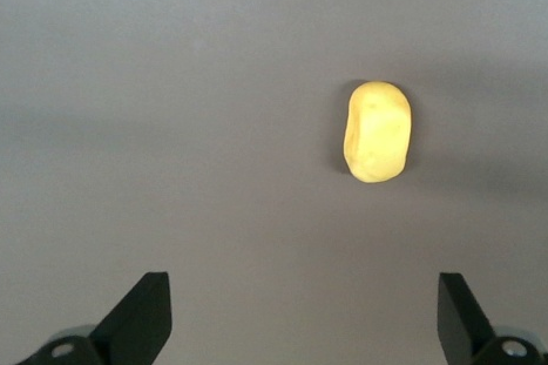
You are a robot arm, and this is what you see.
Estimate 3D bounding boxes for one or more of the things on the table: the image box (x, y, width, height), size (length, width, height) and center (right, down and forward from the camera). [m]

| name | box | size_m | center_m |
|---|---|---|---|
| yellow potato | [344, 81, 67, 102] | [0.086, 0.056, 0.047] | [0.093, -0.049, 0.407] |

